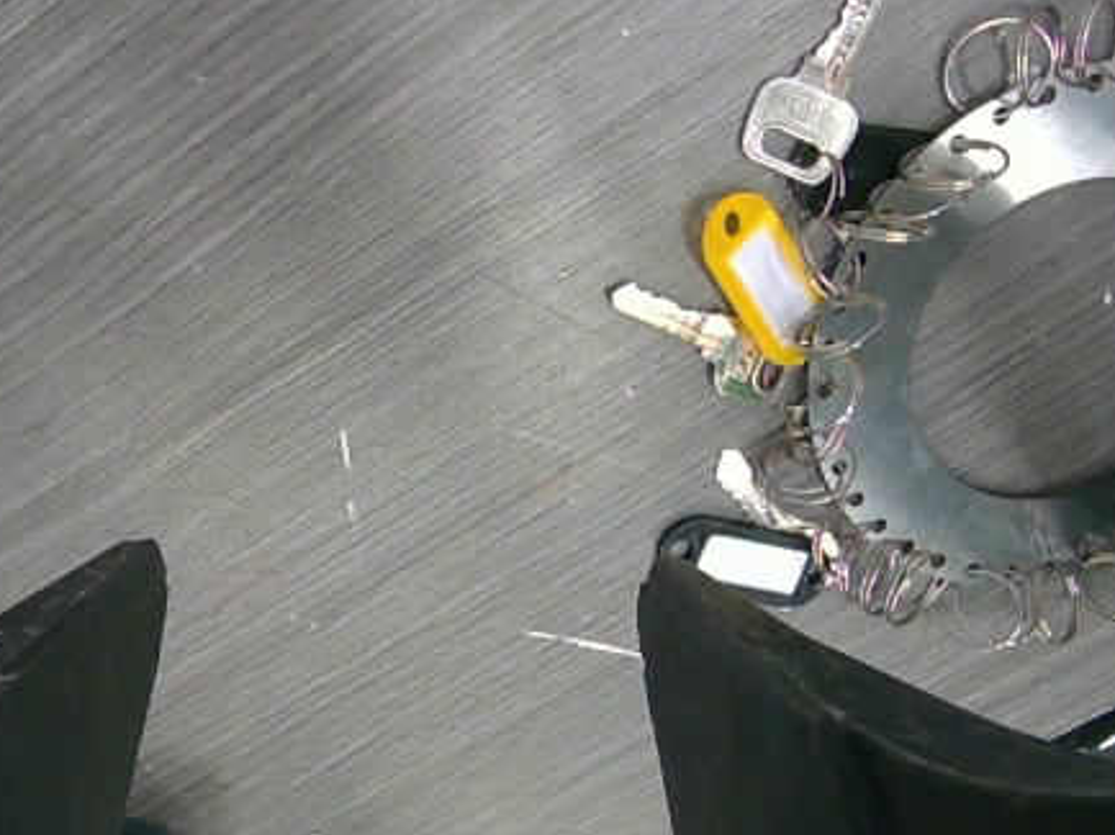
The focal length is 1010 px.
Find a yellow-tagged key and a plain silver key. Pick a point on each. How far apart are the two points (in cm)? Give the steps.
Yellow-tagged key: pixel (754, 255), depth ≈ 24.1 cm
Plain silver key: pixel (805, 106), depth ≈ 23.5 cm
Offset across the image ≈ 3.5 cm
Depth offset = 24.1 − 23.5 = 0.6 cm
Straight-line distance = √(offset across the image² + depth offset²) = √(3.5² + 0.6²) = 3.6 cm
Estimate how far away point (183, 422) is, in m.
0.252
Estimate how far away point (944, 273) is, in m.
0.251
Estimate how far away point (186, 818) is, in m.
0.296
